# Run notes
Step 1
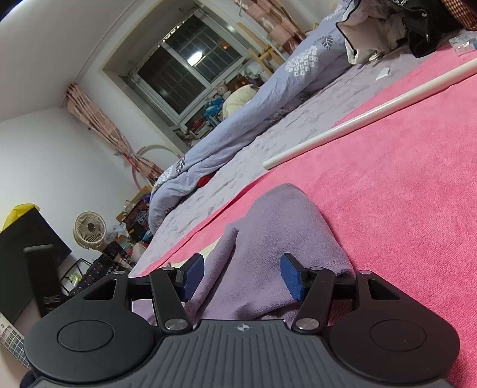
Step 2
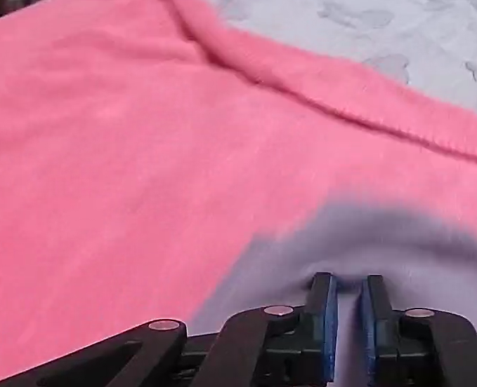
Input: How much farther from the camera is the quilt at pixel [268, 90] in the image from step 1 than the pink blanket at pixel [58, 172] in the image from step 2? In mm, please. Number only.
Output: 621
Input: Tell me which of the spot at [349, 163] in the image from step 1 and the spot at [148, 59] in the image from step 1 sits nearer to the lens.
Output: spot at [349, 163] in the image from step 1
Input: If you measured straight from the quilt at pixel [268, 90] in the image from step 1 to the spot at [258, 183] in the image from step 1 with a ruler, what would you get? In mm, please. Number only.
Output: 611
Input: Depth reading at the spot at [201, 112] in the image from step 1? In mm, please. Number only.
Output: 2881
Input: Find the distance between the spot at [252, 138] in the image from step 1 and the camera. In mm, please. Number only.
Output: 933
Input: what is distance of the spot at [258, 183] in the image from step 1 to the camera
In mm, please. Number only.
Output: 447
